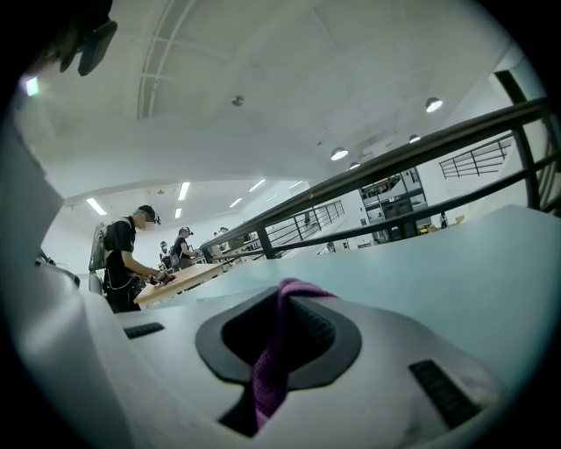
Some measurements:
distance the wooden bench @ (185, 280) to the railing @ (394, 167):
1.45 metres.
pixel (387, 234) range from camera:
5.48 metres.
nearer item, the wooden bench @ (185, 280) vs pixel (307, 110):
The wooden bench @ (185, 280).
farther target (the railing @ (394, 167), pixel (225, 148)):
Pixel (225, 148).
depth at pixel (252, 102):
2.14 metres.
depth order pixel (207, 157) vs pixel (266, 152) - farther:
Pixel (266, 152).
